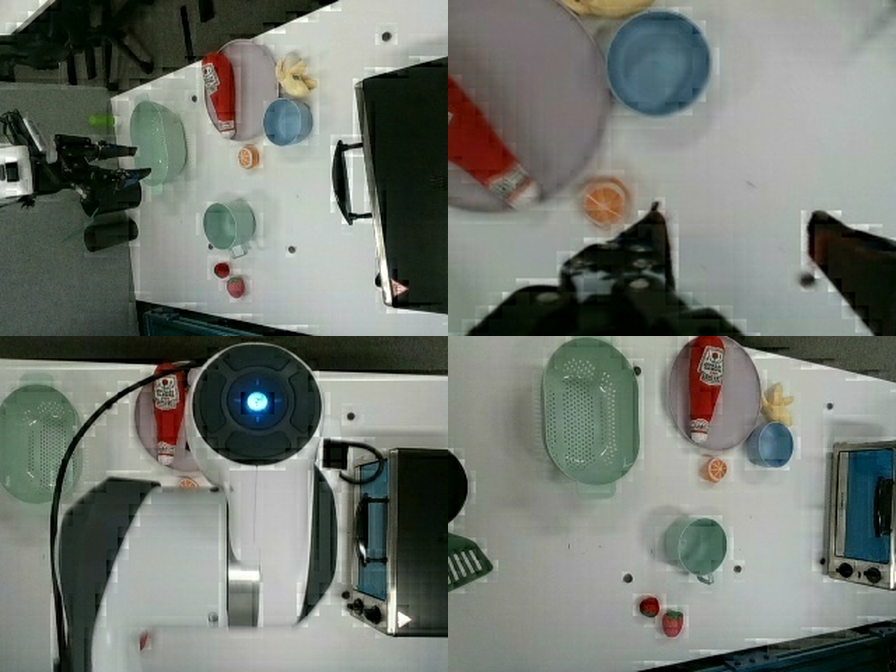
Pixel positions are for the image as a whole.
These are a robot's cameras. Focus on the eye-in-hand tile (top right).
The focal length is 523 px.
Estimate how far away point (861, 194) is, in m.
0.598
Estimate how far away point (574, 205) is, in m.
0.594
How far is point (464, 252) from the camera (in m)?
0.592
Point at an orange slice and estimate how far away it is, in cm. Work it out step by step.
Pixel: (604, 201)
Opposite edges: (604, 176), (604, 228)
Span in the image = 228 - 176 = 52 px
True span ≈ 5.7 cm
Depth = focal length * true span / span in the image = 523 * 5.7 / 52 = 57.3 cm
